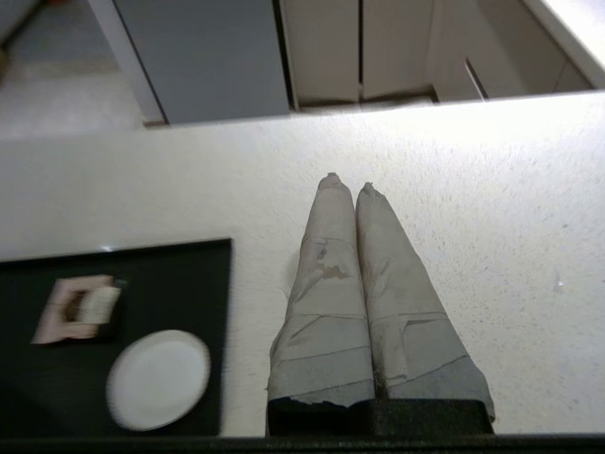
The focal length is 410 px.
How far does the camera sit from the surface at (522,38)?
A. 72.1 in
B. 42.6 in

B. 42.6 in

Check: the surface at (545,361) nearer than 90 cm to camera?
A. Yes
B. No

A. Yes

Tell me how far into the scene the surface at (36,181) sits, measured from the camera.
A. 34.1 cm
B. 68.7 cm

B. 68.7 cm

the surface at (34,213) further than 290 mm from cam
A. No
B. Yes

B. Yes

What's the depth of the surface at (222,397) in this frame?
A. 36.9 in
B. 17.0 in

B. 17.0 in

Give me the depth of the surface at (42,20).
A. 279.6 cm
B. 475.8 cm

A. 279.6 cm

